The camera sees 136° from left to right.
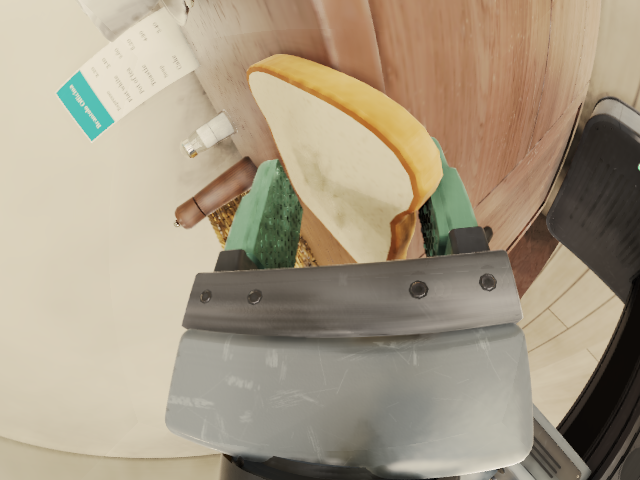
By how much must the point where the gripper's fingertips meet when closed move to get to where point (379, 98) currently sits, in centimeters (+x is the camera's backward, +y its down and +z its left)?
(5.9, -1.0, -0.2)

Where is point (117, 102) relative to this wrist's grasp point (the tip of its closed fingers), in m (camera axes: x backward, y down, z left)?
(-0.138, -0.161, 0.297)

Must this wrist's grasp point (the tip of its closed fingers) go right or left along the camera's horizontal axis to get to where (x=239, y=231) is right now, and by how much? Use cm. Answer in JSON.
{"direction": "left", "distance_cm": 4.5}

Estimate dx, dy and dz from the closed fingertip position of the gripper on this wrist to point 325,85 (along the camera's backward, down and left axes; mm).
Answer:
(55, -16, 14)

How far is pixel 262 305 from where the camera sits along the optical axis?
70 mm

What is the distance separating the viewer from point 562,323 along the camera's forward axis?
3.293 feet

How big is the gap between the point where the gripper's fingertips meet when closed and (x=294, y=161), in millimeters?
36

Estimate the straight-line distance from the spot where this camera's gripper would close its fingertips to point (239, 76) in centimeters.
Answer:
13.1

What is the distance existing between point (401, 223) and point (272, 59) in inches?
3.34

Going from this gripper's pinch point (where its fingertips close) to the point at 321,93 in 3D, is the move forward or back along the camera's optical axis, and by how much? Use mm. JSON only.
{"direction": "back", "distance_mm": 56}

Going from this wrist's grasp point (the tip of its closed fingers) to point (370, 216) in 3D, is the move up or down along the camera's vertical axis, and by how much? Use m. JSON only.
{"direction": "down", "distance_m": 0.021}

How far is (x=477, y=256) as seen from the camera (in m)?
0.060

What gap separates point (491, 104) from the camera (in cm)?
16.1

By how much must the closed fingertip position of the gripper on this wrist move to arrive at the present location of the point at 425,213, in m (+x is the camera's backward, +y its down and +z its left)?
(0.030, 0.020, -0.025)

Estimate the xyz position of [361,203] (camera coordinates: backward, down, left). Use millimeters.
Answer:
(-103, -14, -16)

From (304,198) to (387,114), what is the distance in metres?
0.121

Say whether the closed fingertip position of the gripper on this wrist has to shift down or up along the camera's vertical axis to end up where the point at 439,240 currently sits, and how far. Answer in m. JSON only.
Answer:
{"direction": "down", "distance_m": 0.031}

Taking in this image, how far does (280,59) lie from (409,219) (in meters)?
0.082

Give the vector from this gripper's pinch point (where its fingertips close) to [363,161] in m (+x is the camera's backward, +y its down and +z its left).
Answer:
(0.045, 0.006, 0.002)

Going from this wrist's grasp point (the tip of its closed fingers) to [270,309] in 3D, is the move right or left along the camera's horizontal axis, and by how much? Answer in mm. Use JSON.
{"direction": "left", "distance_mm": 28}
